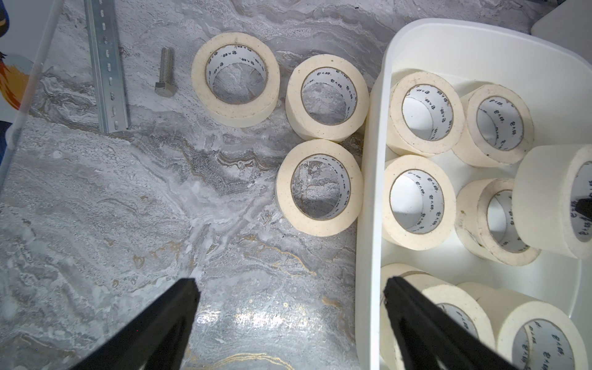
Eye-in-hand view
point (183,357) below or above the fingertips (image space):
Below
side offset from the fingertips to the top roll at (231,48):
Left 8.2 cm
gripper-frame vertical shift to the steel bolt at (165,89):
Up 5.8 cm
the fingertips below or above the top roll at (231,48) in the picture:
Below
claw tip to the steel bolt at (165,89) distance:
28.9 cm
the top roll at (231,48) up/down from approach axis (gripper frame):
Up 10.3 cm
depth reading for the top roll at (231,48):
28.1 cm
